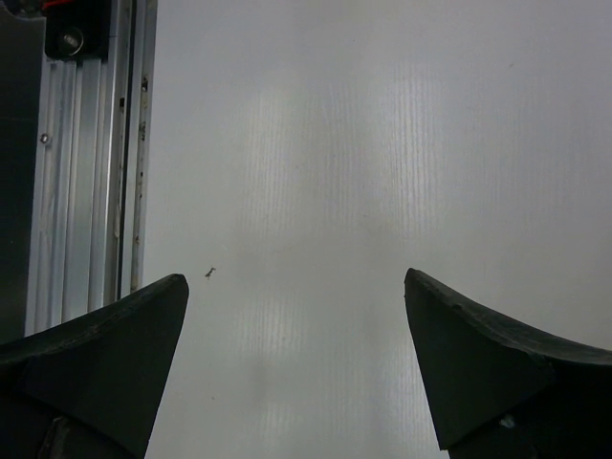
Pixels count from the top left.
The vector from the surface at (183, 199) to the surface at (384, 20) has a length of 25.2 centimeters.
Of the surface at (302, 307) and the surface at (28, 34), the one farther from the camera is the surface at (28, 34).
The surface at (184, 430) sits 35.2 centimeters from the camera.
